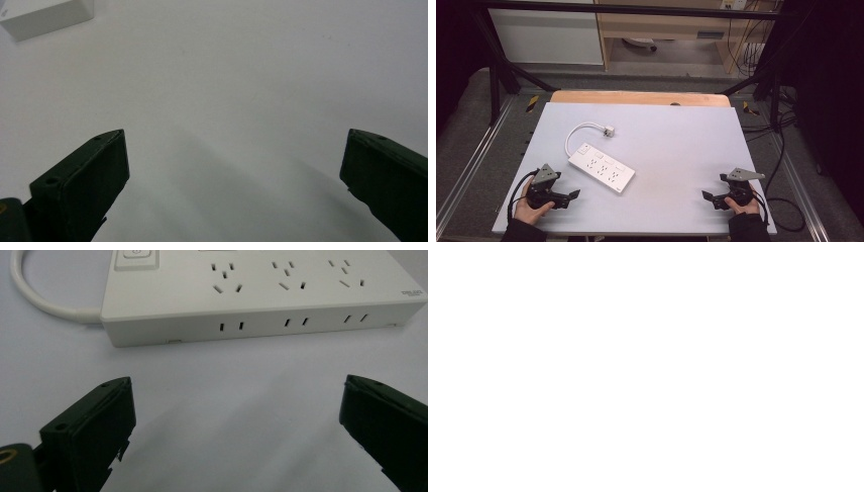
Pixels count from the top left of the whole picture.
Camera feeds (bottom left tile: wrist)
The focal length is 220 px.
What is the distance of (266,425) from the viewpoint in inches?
4.78

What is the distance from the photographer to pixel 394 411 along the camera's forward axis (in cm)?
6.7

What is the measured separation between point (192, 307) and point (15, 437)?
11.7 centimetres

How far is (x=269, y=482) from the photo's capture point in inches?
4.20

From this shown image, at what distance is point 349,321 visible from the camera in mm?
154

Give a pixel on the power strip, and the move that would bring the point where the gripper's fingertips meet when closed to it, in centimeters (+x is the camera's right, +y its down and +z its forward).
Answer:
(257, 296), offset (1.8, -5.5, 2.6)

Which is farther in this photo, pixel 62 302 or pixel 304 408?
pixel 62 302

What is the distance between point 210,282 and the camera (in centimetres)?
14.4

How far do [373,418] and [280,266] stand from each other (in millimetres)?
123

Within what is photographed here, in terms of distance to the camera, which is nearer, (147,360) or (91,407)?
(91,407)

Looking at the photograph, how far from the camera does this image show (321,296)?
14.2 cm

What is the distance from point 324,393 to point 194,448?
8.4 centimetres

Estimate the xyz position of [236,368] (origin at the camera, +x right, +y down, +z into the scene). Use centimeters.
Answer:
(1.4, -0.2, 13.9)

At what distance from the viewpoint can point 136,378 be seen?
133mm

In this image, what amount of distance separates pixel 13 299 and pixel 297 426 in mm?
216

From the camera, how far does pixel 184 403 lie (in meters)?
0.126

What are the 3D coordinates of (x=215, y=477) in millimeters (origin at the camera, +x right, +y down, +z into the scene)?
(1, 52, 107)

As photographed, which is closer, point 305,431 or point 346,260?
point 305,431
